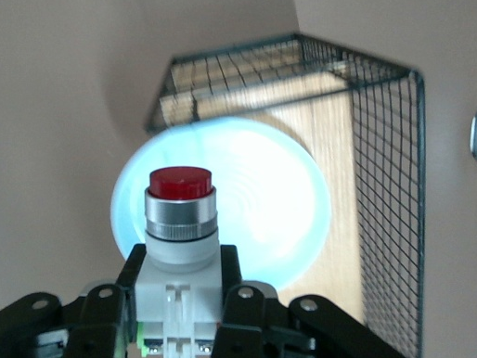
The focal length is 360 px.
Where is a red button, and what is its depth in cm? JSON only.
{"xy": [178, 182], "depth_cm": 12.9}
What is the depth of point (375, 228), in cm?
52.8
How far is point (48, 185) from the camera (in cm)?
48.8
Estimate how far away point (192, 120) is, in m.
0.212
